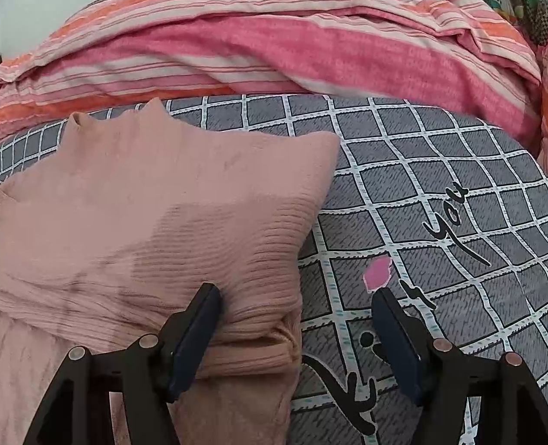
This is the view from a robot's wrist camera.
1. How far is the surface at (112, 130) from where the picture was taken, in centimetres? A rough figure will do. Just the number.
24
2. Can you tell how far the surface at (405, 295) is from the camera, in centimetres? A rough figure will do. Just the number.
12
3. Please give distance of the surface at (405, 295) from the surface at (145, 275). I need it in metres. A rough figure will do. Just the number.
0.14
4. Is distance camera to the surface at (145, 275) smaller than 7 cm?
no
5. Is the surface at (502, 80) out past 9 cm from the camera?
yes
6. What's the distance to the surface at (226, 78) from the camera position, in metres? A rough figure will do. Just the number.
0.27
